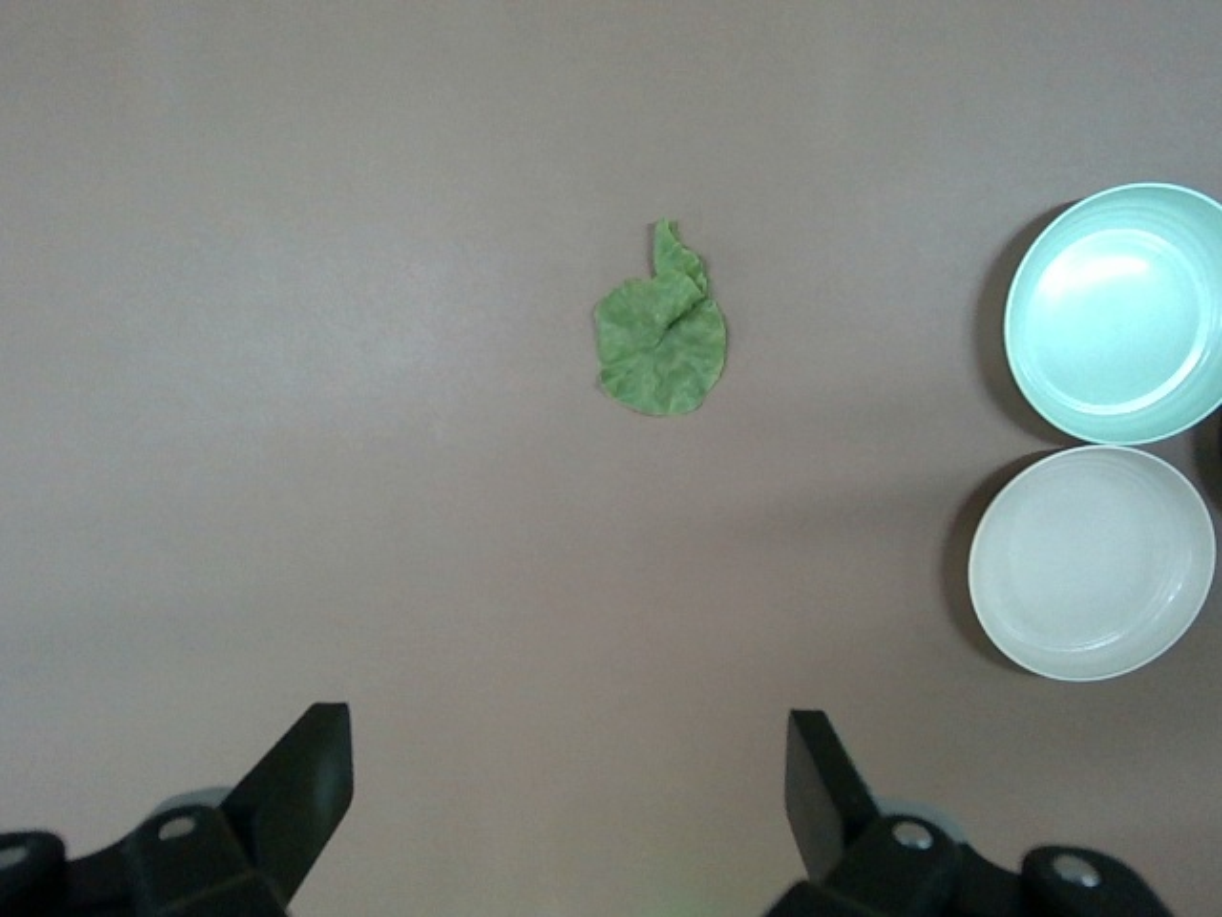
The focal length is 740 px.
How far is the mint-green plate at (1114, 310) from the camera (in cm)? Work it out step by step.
True size ≈ 19.4 cm
Opposite edges: (1113, 190), (1113, 444)
Size in pixels = 444 - 190 = 254 px
Distance = focal length · true size / size in pixels = 740 · 19.4 / 254 = 56.5 cm
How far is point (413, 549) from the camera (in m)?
0.625
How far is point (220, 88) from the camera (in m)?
0.570
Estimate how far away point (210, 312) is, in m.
0.596
